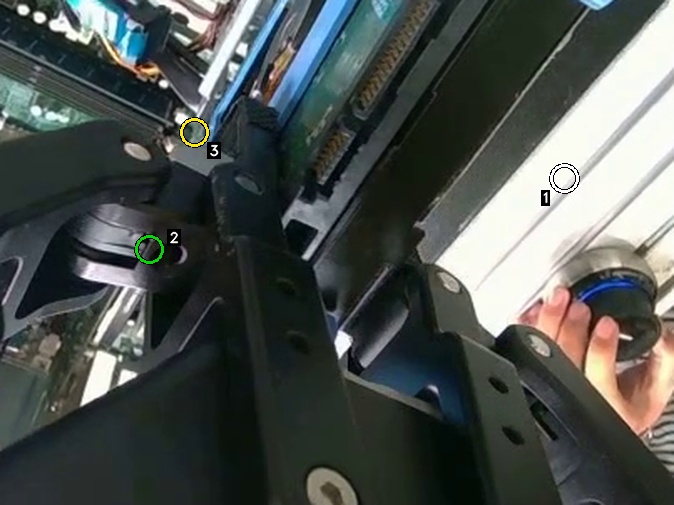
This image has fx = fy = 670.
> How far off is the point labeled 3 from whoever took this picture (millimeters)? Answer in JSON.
{"result_mm": 383}
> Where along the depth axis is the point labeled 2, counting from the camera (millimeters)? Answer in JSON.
{"result_mm": 105}
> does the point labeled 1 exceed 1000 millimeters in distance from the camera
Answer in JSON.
{"result": false}
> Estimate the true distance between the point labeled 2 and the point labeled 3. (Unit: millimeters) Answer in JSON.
{"result_mm": 292}
